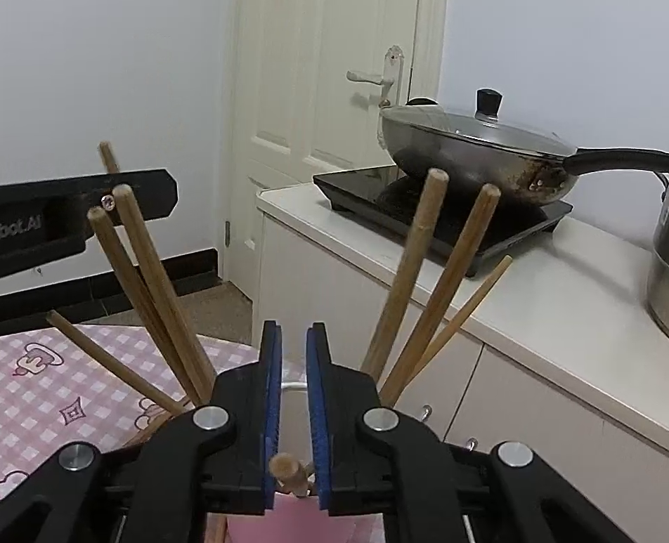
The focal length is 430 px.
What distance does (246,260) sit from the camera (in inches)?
68.06

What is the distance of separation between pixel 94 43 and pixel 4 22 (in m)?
0.347

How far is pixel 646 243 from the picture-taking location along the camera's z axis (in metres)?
0.642

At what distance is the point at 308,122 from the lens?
1.251 metres

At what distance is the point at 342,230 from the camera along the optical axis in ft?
1.820

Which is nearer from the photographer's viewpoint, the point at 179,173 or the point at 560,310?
the point at 560,310

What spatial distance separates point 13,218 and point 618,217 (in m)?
0.850

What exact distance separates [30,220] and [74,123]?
153.1cm

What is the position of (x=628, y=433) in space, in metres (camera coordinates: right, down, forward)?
(0.256, 0.145, 0.294)

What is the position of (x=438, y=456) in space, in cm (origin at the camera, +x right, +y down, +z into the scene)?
(1.9, 3.3, 7.0)

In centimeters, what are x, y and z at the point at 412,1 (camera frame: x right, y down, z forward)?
(19.7, -62.0, 86.0)

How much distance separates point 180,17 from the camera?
132.4 centimetres

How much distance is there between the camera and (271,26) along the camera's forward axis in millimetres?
1260

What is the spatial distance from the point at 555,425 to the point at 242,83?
58.47 inches

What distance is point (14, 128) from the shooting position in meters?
1.119

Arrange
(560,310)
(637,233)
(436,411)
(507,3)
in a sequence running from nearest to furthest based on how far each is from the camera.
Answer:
(560,310) → (436,411) → (637,233) → (507,3)

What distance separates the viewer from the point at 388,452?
0.241 feet

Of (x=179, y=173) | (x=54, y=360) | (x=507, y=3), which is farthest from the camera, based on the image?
(x=179, y=173)

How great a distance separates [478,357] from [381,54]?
0.839m

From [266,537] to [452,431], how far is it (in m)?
0.306

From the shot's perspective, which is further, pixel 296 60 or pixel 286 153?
pixel 286 153

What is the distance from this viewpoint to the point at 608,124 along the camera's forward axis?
2.102 ft

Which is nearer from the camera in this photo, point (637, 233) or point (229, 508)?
point (229, 508)
